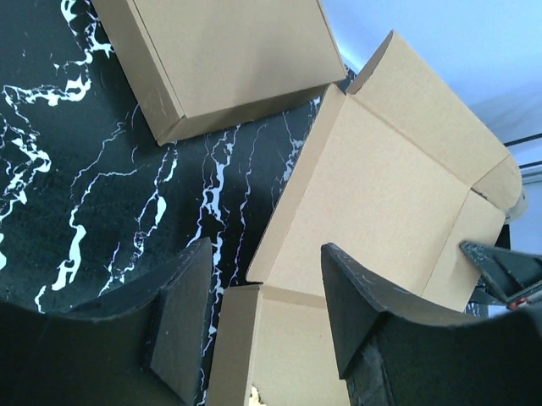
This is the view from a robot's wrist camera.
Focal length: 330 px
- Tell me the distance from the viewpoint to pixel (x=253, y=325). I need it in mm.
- 282 mm
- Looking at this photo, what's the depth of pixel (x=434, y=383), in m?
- 0.054 m
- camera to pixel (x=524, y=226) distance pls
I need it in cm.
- 78.2 cm
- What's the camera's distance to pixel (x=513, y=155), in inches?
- 26.7 in
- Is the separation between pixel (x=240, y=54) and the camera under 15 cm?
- no
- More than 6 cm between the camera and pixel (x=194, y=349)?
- yes
